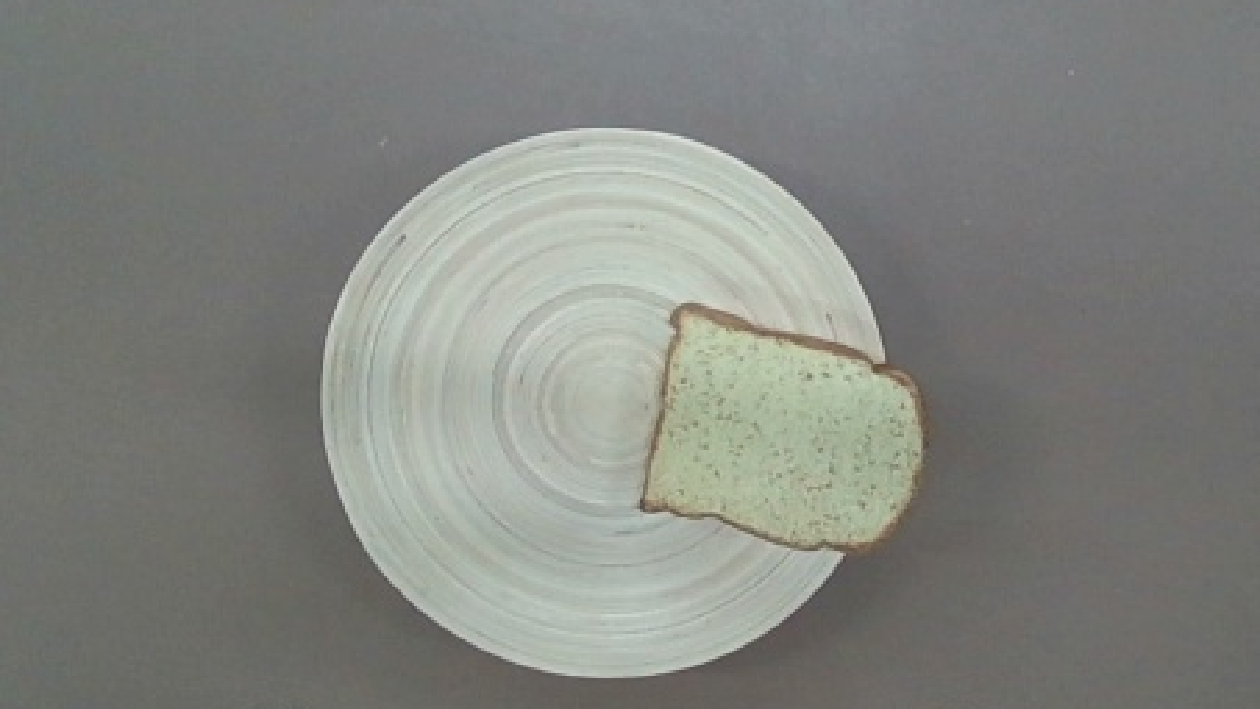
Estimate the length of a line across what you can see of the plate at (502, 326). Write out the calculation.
Physical span ~ 29.8 cm
Edge pixels: (536, 665), (651, 133)
Span in pixels = sqrt((651 - 536)**2 + (665 - 133)**2) = 544 px
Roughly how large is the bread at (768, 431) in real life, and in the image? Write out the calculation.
Physical span ~ 13.8 cm
Edge pixels: (662, 405), (918, 470)
Span in pixels = sqrt((918 - 662)**2 + (470 - 405)**2) = 264 px
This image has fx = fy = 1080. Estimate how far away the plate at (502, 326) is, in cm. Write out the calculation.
Distance = focal length * physical span / span in pixels = 1080 * 29.8 / 544 = 59.2 cm
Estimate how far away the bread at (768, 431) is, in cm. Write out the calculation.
Distance = focal length * physical span / span in pixels = 1080 * 13.8 / 264 = 56.5 cm
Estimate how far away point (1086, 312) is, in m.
0.599
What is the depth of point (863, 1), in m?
0.572
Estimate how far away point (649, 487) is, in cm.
58.7
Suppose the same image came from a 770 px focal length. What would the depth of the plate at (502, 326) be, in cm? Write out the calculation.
Distance = focal length * physical span / span in pixels = 770 * 29.8 / 544 = 42.2 cm
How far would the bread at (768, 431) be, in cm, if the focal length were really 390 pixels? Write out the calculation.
Distance = focal length * physical span / span in pixels = 390 * 13.8 / 264 = 20.4 cm
